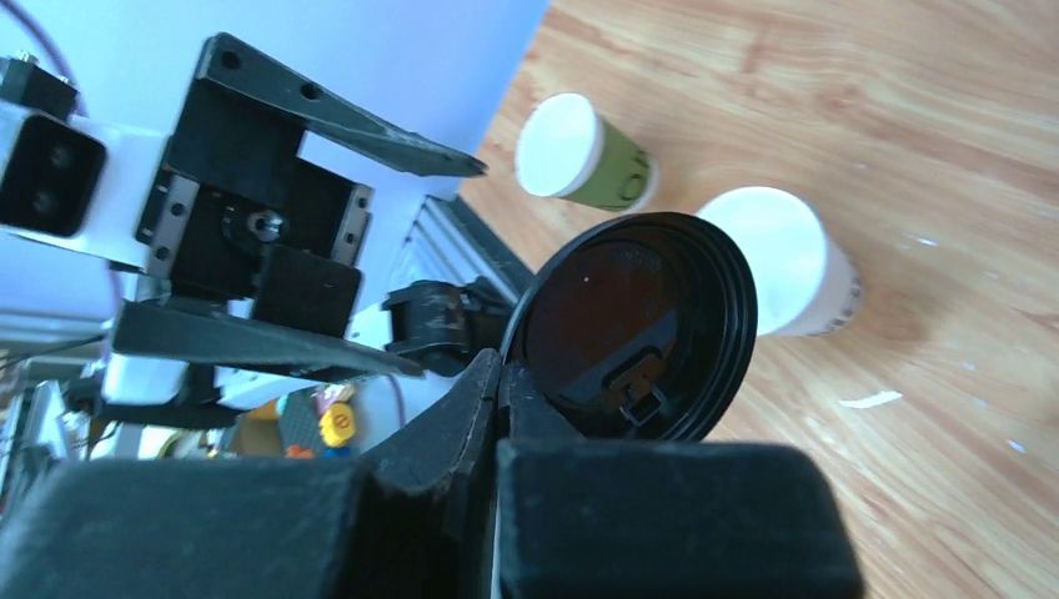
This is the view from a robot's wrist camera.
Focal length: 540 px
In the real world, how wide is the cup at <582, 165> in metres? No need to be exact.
Somewhere near 0.07 meters.
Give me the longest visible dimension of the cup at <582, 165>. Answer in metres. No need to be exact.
0.13 meters end to end.
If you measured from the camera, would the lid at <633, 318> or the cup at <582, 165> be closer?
The nearer one is the lid.
